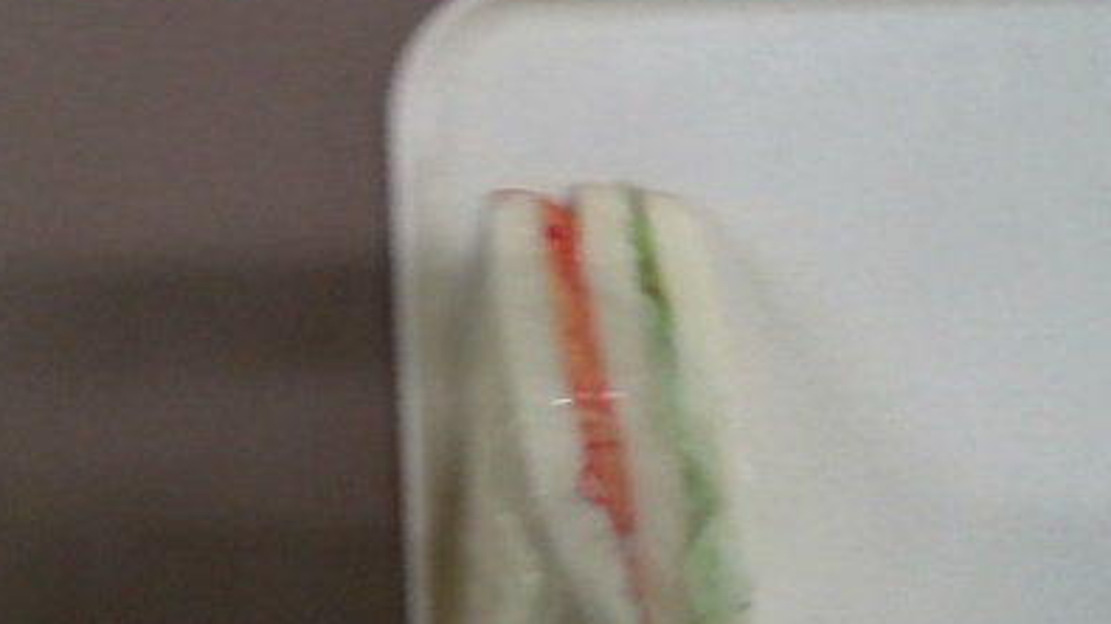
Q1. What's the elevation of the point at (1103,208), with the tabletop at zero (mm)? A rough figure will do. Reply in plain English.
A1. It's 0 millimetres up.

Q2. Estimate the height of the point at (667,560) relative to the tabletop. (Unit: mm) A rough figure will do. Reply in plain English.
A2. It's 74 millimetres up.

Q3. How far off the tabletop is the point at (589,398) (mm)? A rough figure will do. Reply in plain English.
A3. It's 62 millimetres up.

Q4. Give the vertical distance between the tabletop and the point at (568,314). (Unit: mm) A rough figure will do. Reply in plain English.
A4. It's 51 millimetres up.

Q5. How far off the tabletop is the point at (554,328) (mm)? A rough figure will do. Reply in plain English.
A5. It's 53 millimetres up.

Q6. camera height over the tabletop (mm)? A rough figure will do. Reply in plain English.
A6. The camera is at 277 millimetres.

